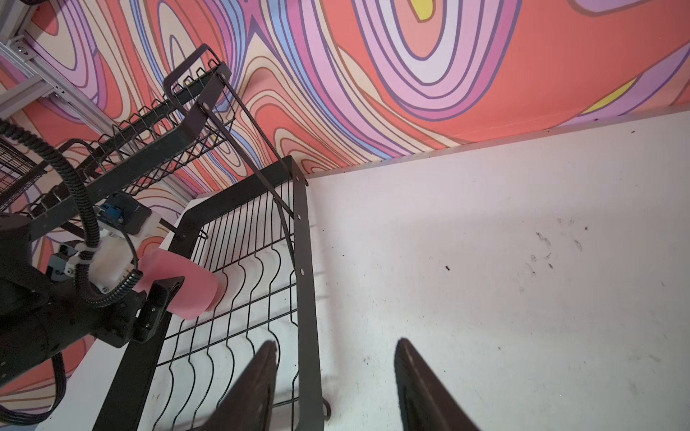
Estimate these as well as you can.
The forward offset of the dish rack at [243, 234] from the gripper's fingertips along the approach axis is 35 cm.
The Euclidean distance from the gripper fingertips to the opaque pink tumbler is 36 cm.
Laterally, the dish rack at [243, 234] lies away from the gripper tips by 17 cm left.
